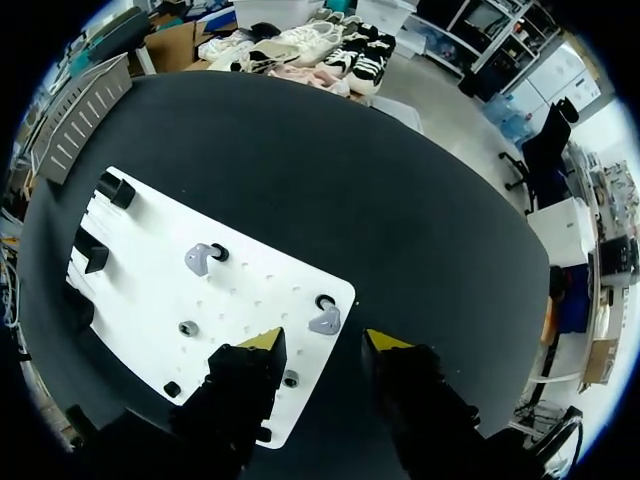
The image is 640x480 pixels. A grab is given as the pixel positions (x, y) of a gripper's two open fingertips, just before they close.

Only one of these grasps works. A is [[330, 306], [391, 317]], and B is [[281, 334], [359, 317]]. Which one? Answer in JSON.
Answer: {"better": "B", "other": "finger_hits_object"}

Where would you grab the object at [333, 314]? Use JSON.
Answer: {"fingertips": [[278, 322], [356, 300]]}

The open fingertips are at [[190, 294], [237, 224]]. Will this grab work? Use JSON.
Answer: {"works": true}

